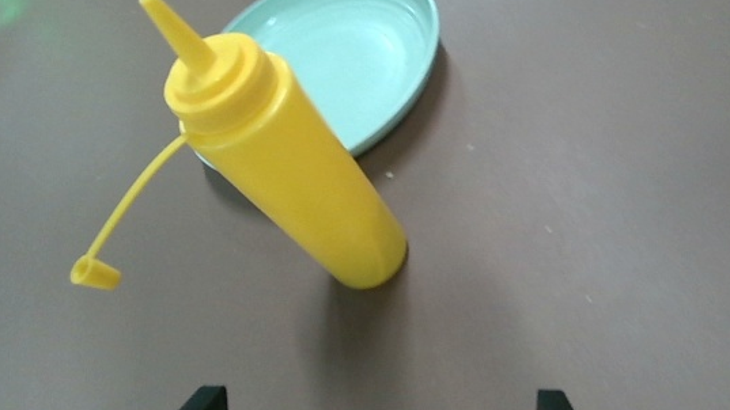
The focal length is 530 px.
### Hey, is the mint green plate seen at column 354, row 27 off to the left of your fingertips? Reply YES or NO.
YES

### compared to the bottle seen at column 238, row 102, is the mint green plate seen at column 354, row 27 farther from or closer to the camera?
farther

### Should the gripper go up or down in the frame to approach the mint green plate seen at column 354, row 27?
up

